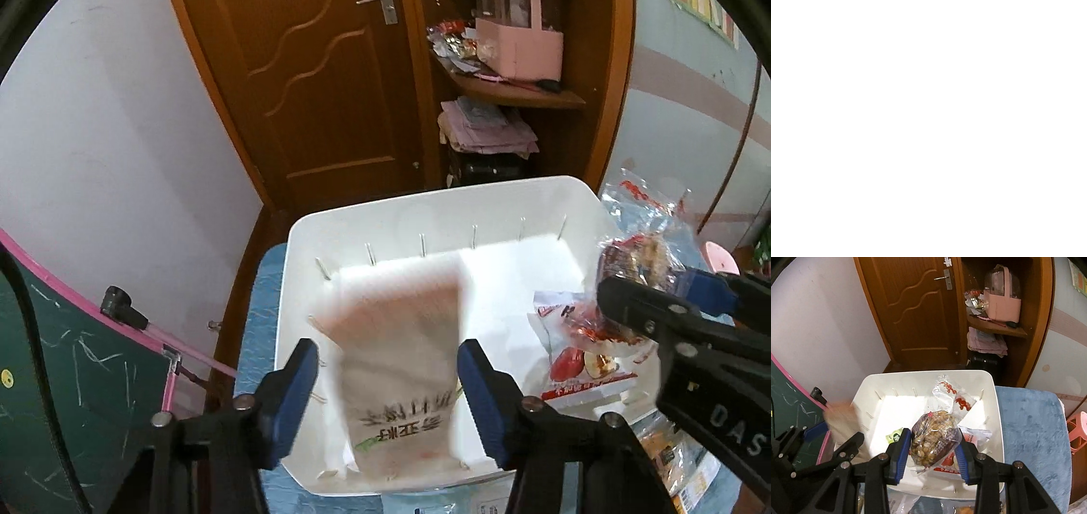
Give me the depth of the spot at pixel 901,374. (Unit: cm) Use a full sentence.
The spot at pixel 901,374 is at a depth of 31 centimeters.

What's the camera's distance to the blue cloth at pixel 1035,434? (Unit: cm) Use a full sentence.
The photo places the blue cloth at pixel 1035,434 at a depth of 22 centimeters.

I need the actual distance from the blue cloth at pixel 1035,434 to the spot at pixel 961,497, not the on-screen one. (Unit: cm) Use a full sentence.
The real-world distance between the blue cloth at pixel 1035,434 and the spot at pixel 961,497 is approximately 23 centimeters.

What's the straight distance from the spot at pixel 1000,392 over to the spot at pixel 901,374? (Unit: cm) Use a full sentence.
The segment joining the spot at pixel 1000,392 and the spot at pixel 901,374 has a length of 26 centimeters.

